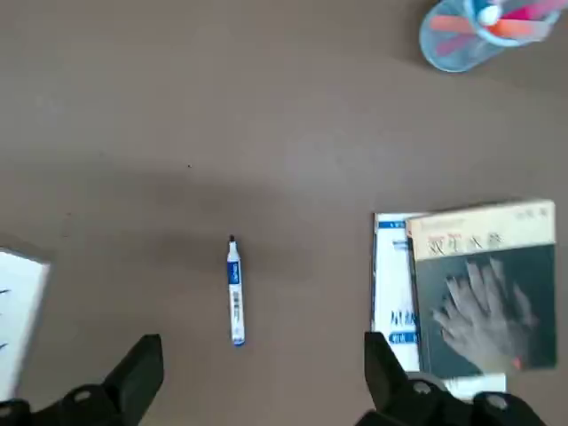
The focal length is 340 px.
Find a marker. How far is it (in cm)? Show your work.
Pixel: (233, 259)
Edges: (232, 235), (239, 345)
Apparent size = sqrt((239 - 232)**2 + (345 - 235)**2) = 110 px
Real size ~ 13.7 cm
Distance = focal length * real size / apparent size = 340 * 13.7 / 110 = 42.3 cm
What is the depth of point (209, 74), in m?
0.399
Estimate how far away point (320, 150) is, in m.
0.410
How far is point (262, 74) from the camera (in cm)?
40.0
